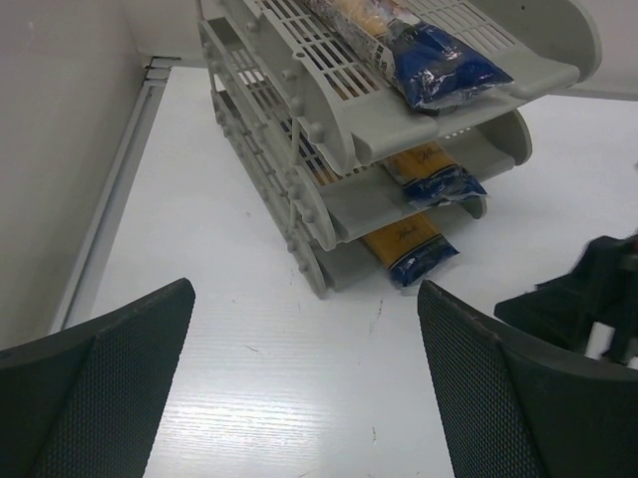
Q1. Using depth, how far is pixel (368,56) from the shelf located at (261,134)? Round it.
A1. I get 14 cm.

Q2. Depth reading at the shelf located at (261,134)? Round it.
A2. Looks like 40 cm.

Q3. Check whether the distance from the camera to pixel (186,214) is below 25 cm. Yes or no?
A3. No

Q4. Is the pasta packets located at (439,63) or is pixel (202,218) the farther one from the camera?
A4. Looks like pixel (202,218).

Q5. Tell me how far into the scene pixel (542,334) sits, measured from the camera. Round it.
A5. It's about 29 cm away.

